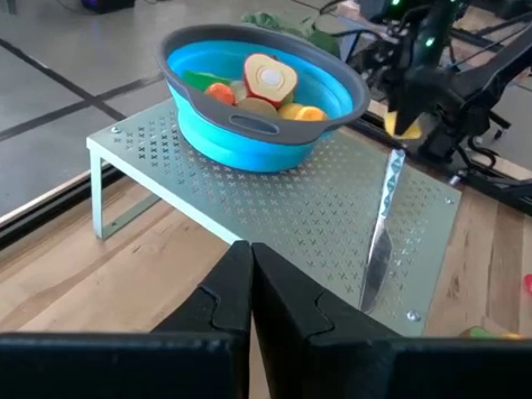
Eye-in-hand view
The blue bowl near column 216, row 42 — how wide is it in reality? Report lengths in millimeters. Digits only. 146
What's the z-distance of the blue bowl near column 216, row 42 from the camera? Report lengths in millimeters. Digits only. 390
